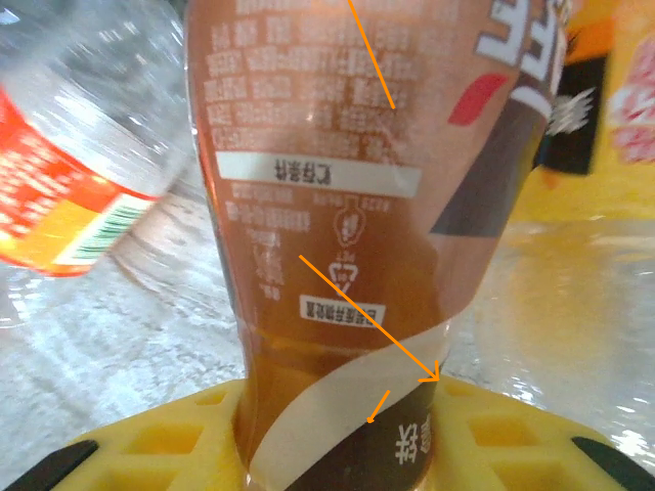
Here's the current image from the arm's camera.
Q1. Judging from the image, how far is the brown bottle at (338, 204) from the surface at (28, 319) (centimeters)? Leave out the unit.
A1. 16.9

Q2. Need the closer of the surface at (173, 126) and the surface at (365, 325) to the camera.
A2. surface at (365, 325)

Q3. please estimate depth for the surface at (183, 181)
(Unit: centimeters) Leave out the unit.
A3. 15.6

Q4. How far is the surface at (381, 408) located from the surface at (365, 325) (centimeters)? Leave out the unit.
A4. 1.5

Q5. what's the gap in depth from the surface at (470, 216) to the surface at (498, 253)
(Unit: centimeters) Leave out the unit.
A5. 8.2

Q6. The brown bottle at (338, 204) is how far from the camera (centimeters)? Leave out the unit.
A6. 5.2

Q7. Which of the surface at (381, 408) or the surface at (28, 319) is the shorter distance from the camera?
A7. surface at (381, 408)

